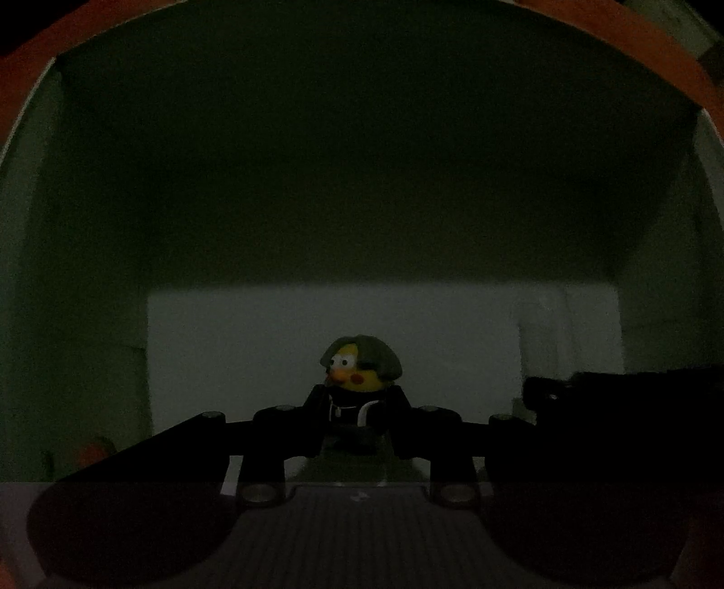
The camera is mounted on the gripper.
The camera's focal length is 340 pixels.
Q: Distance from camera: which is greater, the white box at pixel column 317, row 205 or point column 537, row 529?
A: The white box at pixel column 317, row 205.
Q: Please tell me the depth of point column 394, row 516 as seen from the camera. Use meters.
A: Around 0.055 m.
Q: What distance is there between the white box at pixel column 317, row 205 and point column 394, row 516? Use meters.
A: Around 0.154 m.
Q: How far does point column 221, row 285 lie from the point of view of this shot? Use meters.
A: Around 0.165 m.
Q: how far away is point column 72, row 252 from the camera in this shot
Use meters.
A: Around 0.113 m.
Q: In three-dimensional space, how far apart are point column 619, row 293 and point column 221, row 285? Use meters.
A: Around 0.248 m.
